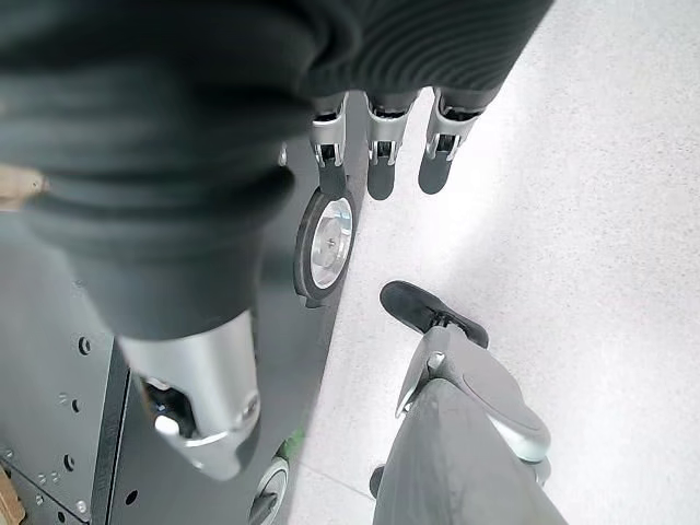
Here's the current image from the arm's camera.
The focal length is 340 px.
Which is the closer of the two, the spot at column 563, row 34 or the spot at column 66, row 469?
It's the spot at column 66, row 469.
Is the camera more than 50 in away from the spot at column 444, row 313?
no
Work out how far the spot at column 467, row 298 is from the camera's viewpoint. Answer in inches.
Depth: 22.4 in.
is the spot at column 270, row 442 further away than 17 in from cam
yes
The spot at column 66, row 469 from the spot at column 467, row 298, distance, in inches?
That's roughly 21.1 in.
